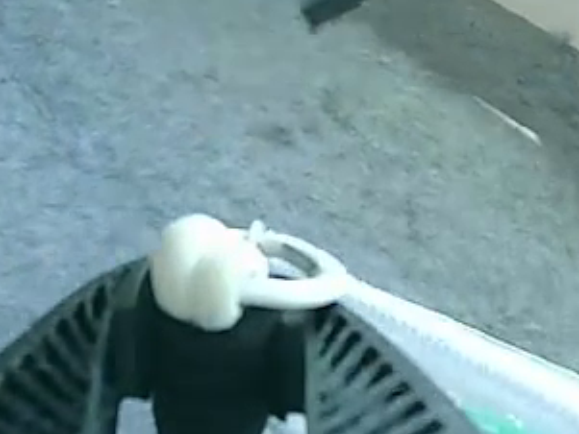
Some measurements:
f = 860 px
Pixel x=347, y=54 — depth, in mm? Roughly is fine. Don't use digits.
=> Four hundred sixty-three millimetres.
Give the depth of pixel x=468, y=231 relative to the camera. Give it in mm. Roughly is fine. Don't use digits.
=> Three hundred eighty-two millimetres.
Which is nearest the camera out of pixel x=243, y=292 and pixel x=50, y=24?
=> Pixel x=243, y=292.
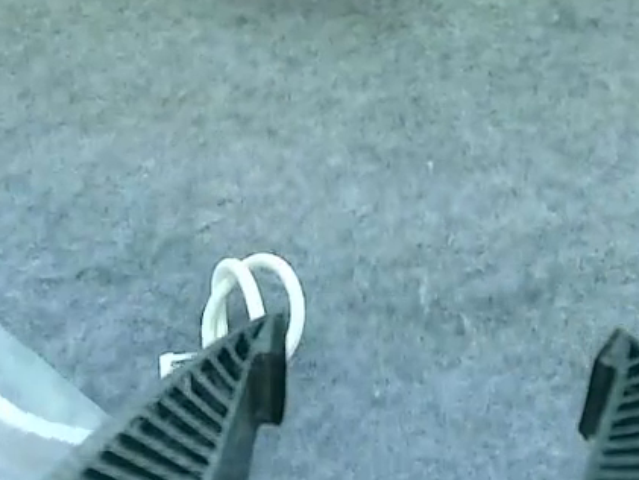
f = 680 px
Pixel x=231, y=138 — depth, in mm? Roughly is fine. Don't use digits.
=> Three hundred thirty-eight millimetres.
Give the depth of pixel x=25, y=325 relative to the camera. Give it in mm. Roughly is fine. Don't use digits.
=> Three hundred seven millimetres.
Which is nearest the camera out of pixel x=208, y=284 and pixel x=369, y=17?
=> Pixel x=208, y=284.
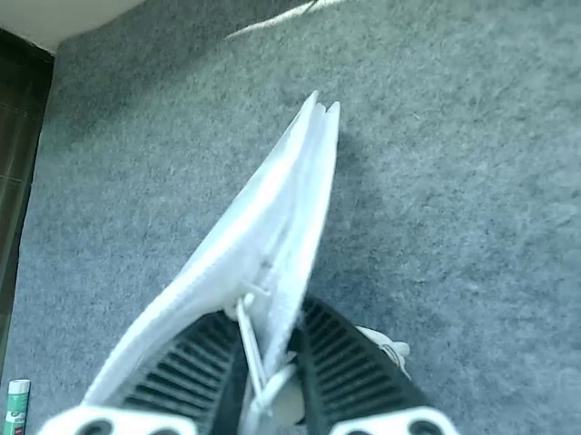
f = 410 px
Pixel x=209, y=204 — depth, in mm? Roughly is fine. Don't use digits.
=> Three hundred fifty-one millimetres.
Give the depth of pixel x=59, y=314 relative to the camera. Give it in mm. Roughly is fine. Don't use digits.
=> Four hundred fifty-three millimetres.
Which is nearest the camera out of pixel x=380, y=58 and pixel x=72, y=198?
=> Pixel x=380, y=58.
